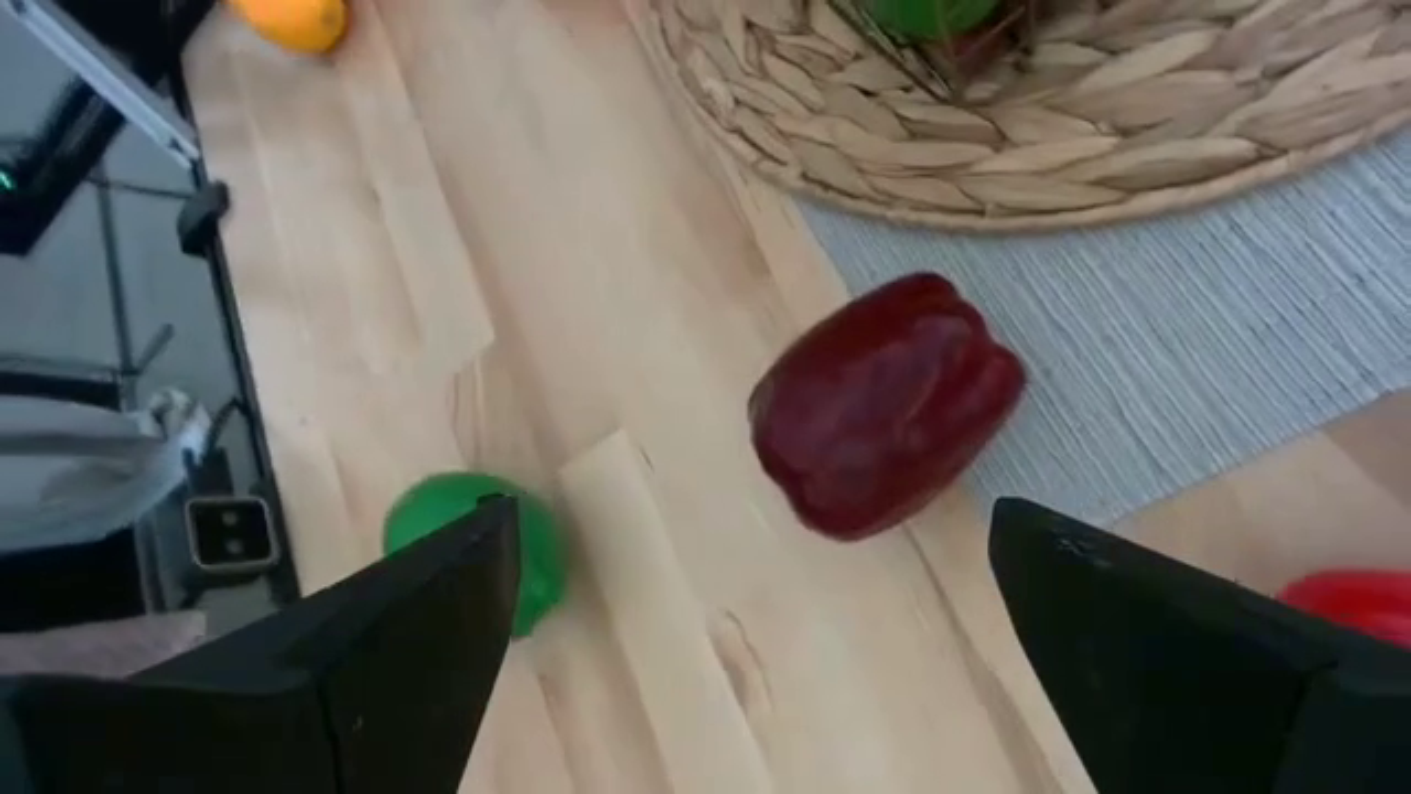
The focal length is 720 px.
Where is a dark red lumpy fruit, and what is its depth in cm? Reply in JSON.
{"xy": [887, 402], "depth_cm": 20.5}
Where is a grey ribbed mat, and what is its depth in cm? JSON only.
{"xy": [1147, 290], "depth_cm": 22.7}
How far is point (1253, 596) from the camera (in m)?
0.073
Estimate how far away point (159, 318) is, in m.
2.234
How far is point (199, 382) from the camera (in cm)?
206.7
